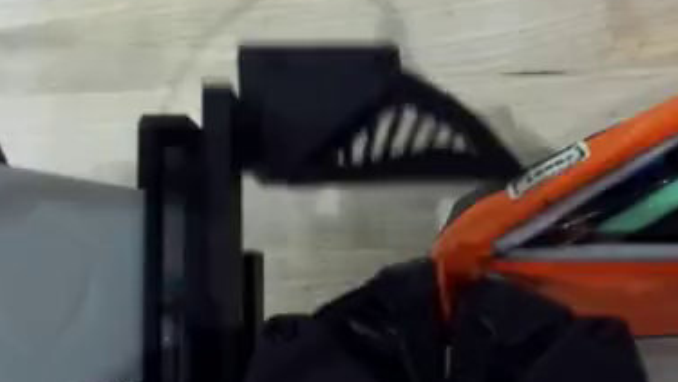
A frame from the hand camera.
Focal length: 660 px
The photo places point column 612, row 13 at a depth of 0.31 meters.
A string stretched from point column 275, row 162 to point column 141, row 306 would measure 0.06 meters.
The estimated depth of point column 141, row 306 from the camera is 0.19 meters.
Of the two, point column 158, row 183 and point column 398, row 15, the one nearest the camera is point column 158, row 183.
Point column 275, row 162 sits 0.22 meters from the camera.
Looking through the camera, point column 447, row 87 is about 0.35 meters away.
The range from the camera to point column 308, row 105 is 0.21 meters.
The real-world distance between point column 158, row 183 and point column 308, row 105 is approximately 0.05 meters.
